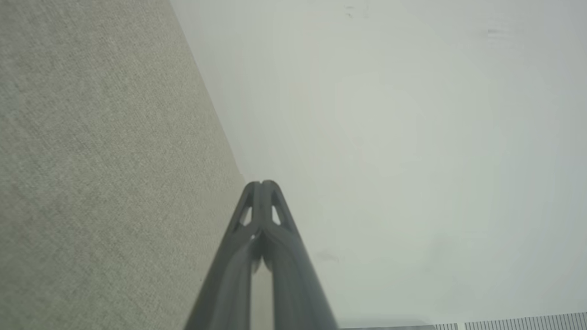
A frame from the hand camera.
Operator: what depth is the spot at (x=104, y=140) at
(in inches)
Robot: About 6.8 inches
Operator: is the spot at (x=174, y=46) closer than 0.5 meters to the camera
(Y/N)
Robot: Y
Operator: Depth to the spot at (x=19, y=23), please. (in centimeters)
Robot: About 12.8 centimeters
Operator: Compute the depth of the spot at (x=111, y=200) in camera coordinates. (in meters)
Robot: About 0.172 meters
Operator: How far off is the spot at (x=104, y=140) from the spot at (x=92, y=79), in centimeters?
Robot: About 4.1 centimeters
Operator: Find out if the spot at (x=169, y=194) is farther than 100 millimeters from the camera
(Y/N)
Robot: Y
